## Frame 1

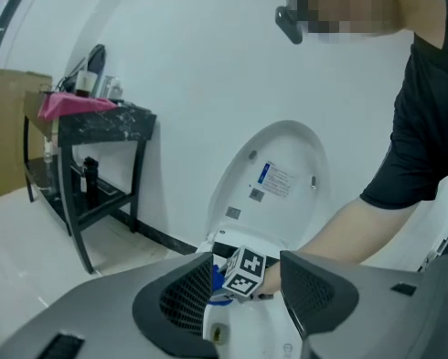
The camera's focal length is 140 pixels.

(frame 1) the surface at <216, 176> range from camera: 759 millimetres.
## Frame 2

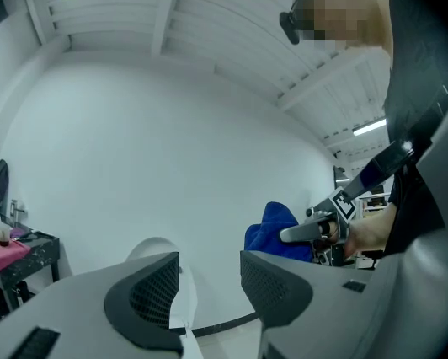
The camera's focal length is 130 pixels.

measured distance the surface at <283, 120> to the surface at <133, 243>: 2081 millimetres.
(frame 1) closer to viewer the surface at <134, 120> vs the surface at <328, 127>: The surface at <328, 127>.
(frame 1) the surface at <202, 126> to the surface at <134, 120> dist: 343 millimetres.
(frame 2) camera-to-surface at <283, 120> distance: 1626 millimetres.
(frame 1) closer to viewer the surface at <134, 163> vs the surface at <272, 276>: The surface at <272, 276>.
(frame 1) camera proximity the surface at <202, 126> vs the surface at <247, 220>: The surface at <247, 220>.
